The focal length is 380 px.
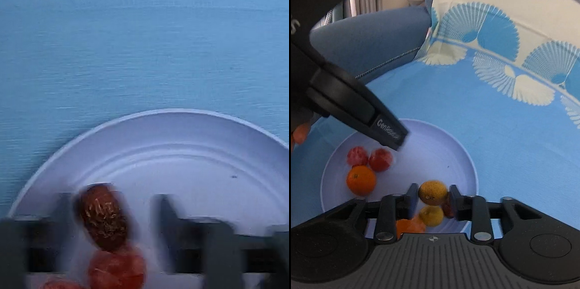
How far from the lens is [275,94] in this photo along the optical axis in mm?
264

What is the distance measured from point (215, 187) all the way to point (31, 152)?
0.380 ft

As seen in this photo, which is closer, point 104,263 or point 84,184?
point 104,263

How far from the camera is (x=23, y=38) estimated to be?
0.863 ft

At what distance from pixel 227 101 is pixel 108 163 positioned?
3.88 inches

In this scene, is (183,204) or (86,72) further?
(86,72)

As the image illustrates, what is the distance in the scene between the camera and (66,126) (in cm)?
23.7

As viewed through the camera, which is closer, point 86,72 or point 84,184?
point 84,184

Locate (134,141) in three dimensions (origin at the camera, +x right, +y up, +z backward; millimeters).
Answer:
(-6, 2, -220)

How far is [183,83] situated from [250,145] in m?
0.068

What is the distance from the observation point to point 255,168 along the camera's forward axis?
0.744 ft

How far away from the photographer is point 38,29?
0.268 m

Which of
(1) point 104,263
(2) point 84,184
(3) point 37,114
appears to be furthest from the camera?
(3) point 37,114

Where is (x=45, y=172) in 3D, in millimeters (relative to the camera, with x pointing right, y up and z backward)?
(-53, -16, -196)

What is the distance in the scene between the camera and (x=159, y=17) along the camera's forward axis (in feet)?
0.930

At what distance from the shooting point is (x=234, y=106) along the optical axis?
0.257 meters

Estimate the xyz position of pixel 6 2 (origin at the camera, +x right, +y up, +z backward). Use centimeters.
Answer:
(-11.3, 11.6, -27.6)

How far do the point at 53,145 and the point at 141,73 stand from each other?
81 millimetres

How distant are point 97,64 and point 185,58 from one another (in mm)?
65

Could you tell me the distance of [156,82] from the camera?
25.9cm

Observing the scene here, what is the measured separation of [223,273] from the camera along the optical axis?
7.7 centimetres

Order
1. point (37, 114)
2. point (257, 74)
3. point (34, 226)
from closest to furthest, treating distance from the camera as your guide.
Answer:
point (34, 226)
point (37, 114)
point (257, 74)
